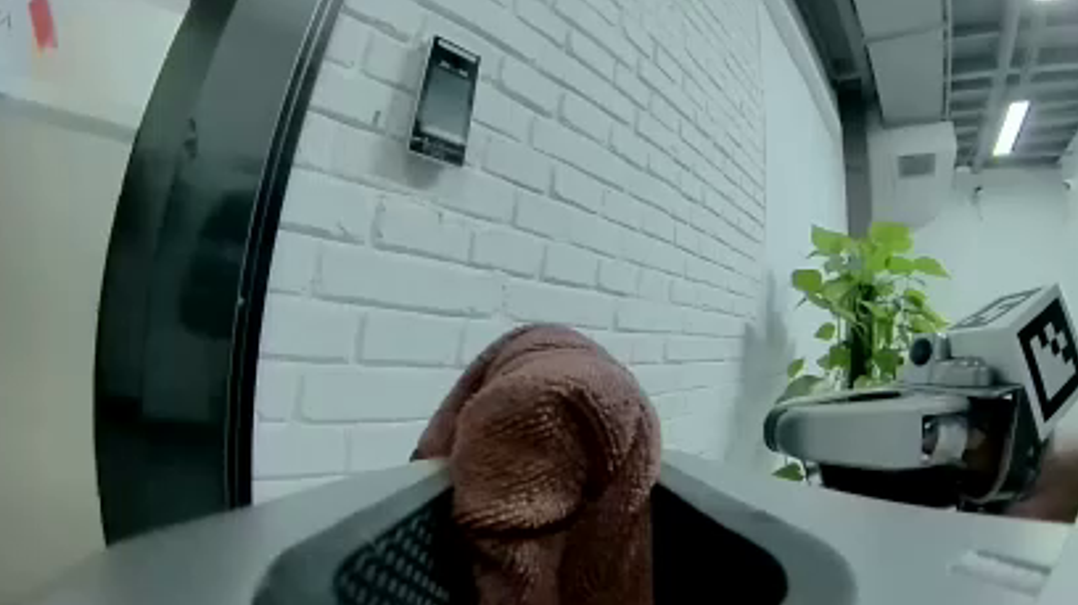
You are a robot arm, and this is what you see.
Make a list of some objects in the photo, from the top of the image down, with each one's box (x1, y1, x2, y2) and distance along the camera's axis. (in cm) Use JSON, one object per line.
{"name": "black access control panel", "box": [410, 37, 481, 166], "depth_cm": 44.9}
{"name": "green leafy plant", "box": [779, 222, 949, 399], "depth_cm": 119.7}

